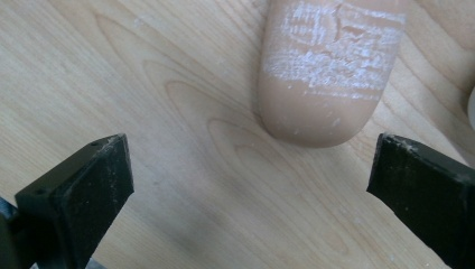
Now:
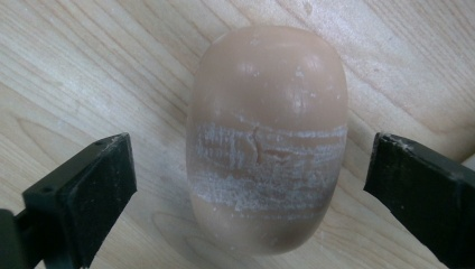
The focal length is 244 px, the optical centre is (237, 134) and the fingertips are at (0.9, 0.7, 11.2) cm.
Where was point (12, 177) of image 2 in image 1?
[78, 77]
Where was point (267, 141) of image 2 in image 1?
[347, 17]
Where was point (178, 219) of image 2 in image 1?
[232, 126]
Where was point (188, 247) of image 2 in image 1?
[237, 157]
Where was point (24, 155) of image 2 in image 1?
[94, 53]
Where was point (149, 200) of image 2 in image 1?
[208, 104]
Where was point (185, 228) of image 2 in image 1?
[237, 136]
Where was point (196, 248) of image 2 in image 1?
[243, 158]
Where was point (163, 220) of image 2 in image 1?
[217, 127]
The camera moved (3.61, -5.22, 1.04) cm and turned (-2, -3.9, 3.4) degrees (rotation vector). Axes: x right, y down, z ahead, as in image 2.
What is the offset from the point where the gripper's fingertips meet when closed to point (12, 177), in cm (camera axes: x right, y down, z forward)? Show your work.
Same point in image 1: (78, 77)
Lens distortion: small
With the camera's turn undone = (78, 77) rotated by (2, 3.9, -3.4) degrees = (96, 79)
Parallax in y = 79 - 177 = -98 px
Pixels from centre = 79 - 134 = -55 px
Depth = (focal length * move down - pixels from centre * move ahead) / parallax = (244 * (-5.22) - (-55) * 1.04) / (-98) = (-1273.68 - (-57.2)) / (-98) = -1216.48 / (-98) = 12.4 cm
Right of the camera = (x - centre x) * depth / focal length = (12 - 237) * 12.4 / 244 = -11.4 cm
Down from the camera = (y - centre y) * depth / focal length = (177 - 134) * 12.4 / 244 = 2.2 cm
Offset = (right, down, depth) - fingertips = (-11.4, 2.2, 12.4) - (0.9, 0.7, 11.2) = (-12.3, 1.5, 1.2) cm
Would the fingertips close on that exact spot? no
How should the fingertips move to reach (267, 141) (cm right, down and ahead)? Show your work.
Same point in image 1: (347, 17)
Lens distortion: small
With the camera's turn undone = (347, 17) rotated by (2, 3.9, -3.4) degrees = (362, -5)
Parallax in y = -5 - 141 = -146 px
Pixels from centre = -5 - 134 = -139 px
Depth = (focal length * move down - pixels from centre * move ahead) / parallax = (244 * (-5.22) - (-139) * 1.04) / (-146) = (-1273.68 - (-144.56)) / (-146) = -1129.12 / (-146) = 7.7 cm
Right of the camera = (x - centre x) * depth / focal length = (267 - 237) * 7.7 / 244 = 0.9 cm
Down from the camera = (y - centre y) * depth / focal length = (141 - 134) * 7.7 / 244 = 0.2 cm
Offset = (right, down, depth) - fingertips = (0.9, 0.2, 7.7) - (0.9, 0.7, 11.2) = (0.0, -0.5, -3.5) cm
Would the fingertips close on that exact spot? maybe
